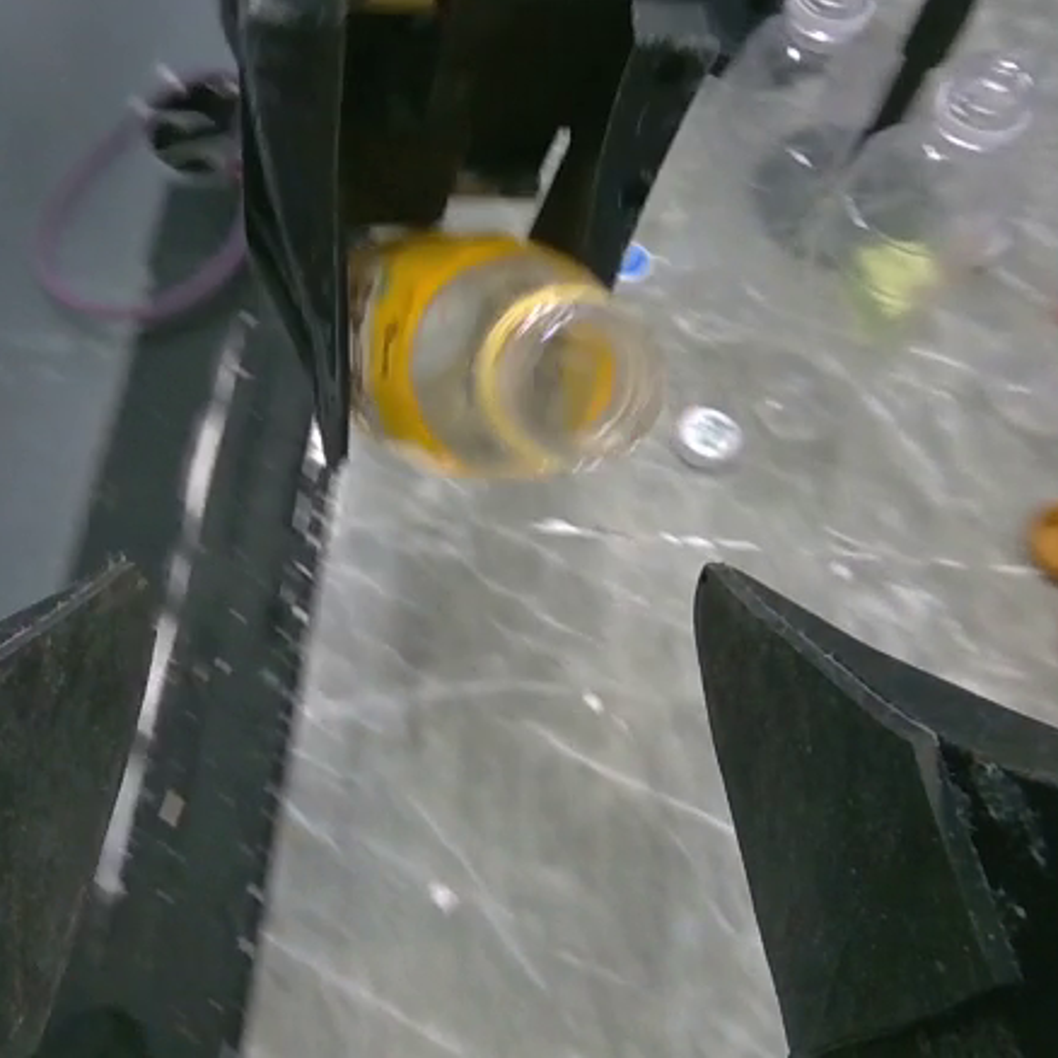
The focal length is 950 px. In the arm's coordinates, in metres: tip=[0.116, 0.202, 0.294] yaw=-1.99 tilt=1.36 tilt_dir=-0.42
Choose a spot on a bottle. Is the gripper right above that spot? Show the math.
Bottle: pixel (498, 363)
Where the gripper would land: (441, 835)
Error right in the picture ~ 0.012 m
Error up in the picture ~ 0.039 m
Picture right, in the arm's axes = (cos(yaw), sin(yaw)) = (cos(-1.99), sin(-1.99)) = (-0.407, -0.913)
Picture up, in the arm's axes = (-sin(yaw), cos(yaw)) = (0.913, -0.407)
Move = error right * picture right + error up * picture up = 0.012 * (-0.407, -0.913) + 0.039 * (0.913, -0.407) = (0.031, -0.027) m
New position = tip + move = (0.116, 0.202) + (0.031, -0.027) = (0.147, 0.175) m
Length of the move = sqrt(0.031**2 + (-0.027)**2) = 0.041 m
Lined up (within 0.02 m)? 0.041 >= 0.02, so no
